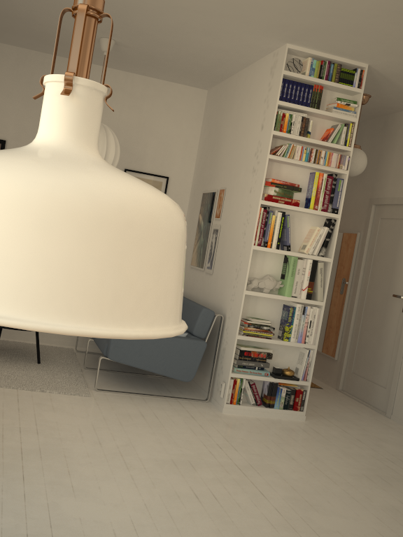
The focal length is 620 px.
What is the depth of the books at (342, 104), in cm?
498.8
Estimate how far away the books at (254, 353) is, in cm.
500.7
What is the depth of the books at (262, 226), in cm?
493.0
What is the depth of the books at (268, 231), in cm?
494.1
